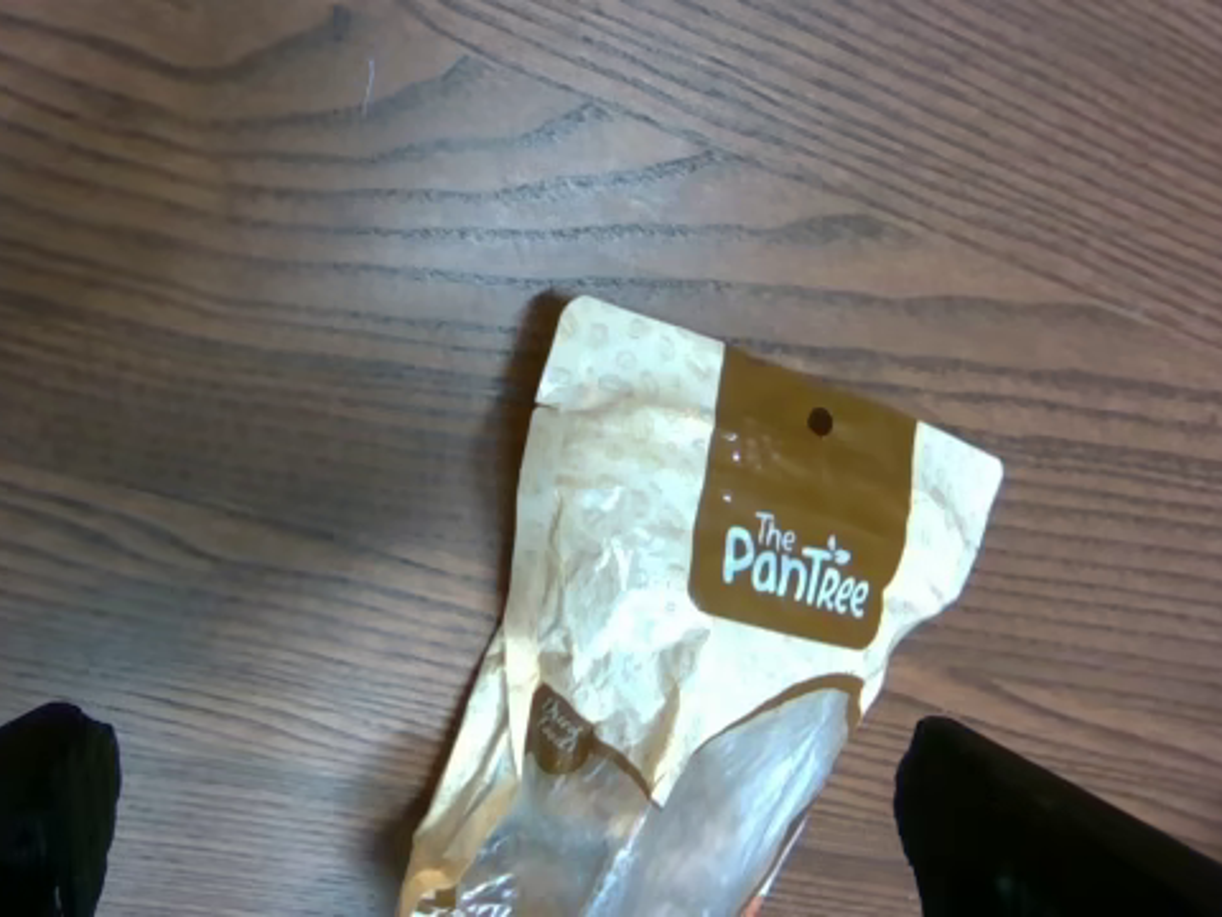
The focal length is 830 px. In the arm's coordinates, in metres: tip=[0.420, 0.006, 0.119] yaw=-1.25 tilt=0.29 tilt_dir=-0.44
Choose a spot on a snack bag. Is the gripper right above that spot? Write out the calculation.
Snack bag: pixel (754, 513)
Going straight down, the gripper lands at: (398, 471)
Error right in the picture ≈ 0.085 m
Error up in the picture ≈ -0.006 m
Picture right, in the arm's axes = (cos(yaw), sin(yaw)) = (cos(-1.25), sin(-1.25)) = (0.315, -0.949)
Picture up, in the arm's axes = (-sin(yaw), cos(yaw)) = (0.949, 0.315)
Move = error right * picture right + error up * picture up = 0.085 * (0.315, -0.949) + (-0.006) * (0.949, 0.315) = (0.021, -0.083) m
Goal = tip + move = (0.420, 0.006) + (0.021, -0.083) = (0.441, -0.077) m
Length of the move = sqrt(0.021^2 + (-0.083)^2) = 0.086 m
Lined up (within 0.02 m)? 0.086 >= 0.02, so no
